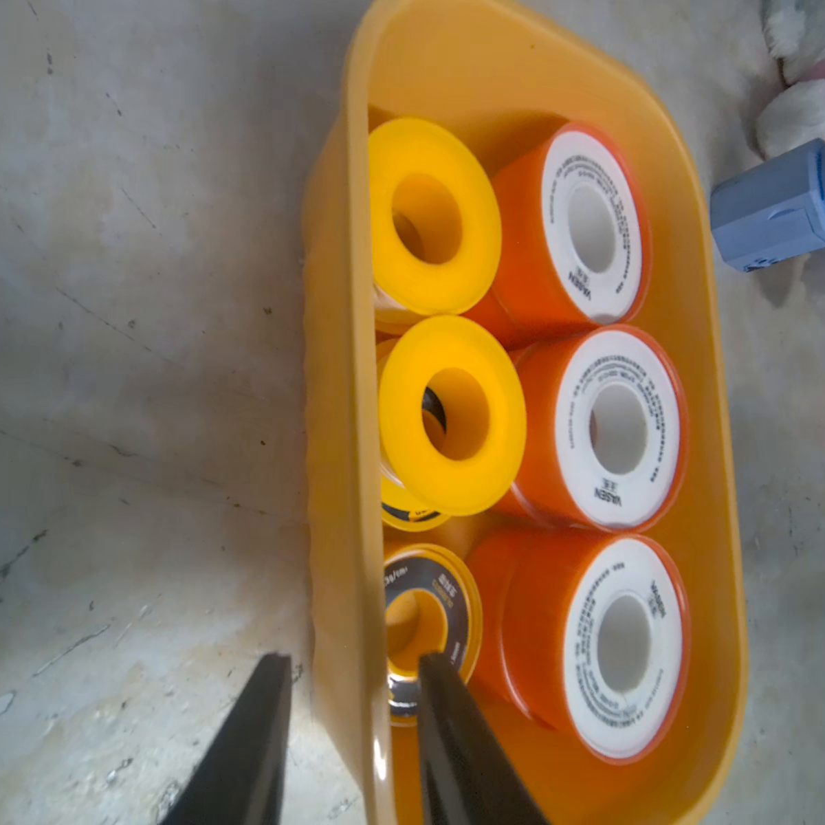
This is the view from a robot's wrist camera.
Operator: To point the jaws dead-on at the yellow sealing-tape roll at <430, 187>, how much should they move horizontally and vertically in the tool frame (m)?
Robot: Move the gripper 0.022 m right and 0.082 m up.
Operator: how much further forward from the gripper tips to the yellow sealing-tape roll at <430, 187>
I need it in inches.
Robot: I'd say 4.0 in.
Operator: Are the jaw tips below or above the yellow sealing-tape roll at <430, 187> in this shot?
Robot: The jaw tips appear below the yellow sealing-tape roll at <430, 187> in the shot.
